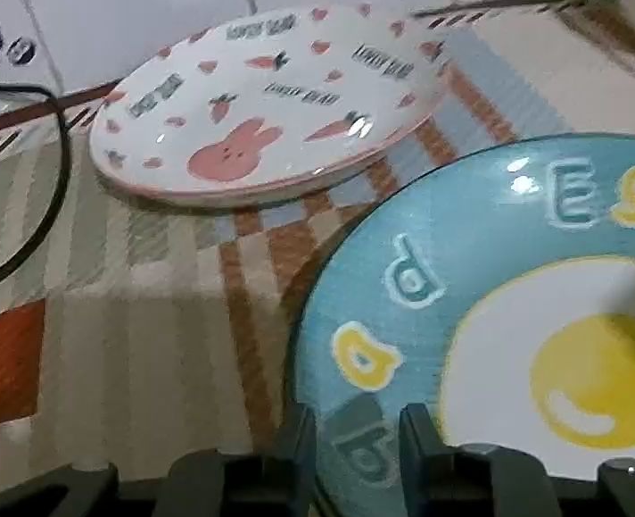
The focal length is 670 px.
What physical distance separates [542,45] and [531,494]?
0.38m

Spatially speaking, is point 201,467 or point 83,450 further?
point 83,450

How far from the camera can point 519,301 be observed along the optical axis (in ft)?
0.70

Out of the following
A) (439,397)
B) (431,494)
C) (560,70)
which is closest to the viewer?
(431,494)

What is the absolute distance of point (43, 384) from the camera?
0.873 feet

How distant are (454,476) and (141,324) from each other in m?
0.21

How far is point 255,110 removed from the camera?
15.11 inches

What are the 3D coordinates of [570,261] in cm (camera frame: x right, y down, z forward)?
(9.0, 0.1, 22.6)

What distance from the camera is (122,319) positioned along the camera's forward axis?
0.29 meters

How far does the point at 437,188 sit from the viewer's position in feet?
0.73

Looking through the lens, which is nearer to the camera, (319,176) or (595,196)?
(595,196)

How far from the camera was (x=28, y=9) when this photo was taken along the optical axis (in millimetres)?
413

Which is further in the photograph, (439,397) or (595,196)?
(595,196)

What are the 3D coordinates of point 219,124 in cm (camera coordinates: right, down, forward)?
(-5.7, -7.8, 38.0)

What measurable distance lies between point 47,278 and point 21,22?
0.22 m

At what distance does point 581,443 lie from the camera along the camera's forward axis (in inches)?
6.88

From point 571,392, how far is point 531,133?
18.1 centimetres

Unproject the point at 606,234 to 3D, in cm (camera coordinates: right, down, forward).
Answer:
(10.8, -0.9, 23.4)

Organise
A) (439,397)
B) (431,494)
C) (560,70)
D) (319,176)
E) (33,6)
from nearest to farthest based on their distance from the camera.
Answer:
(431,494)
(439,397)
(319,176)
(560,70)
(33,6)

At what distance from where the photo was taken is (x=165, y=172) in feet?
1.15

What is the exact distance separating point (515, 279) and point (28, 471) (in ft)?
0.65

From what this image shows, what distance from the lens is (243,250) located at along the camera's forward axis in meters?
0.30

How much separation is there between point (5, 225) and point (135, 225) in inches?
3.54
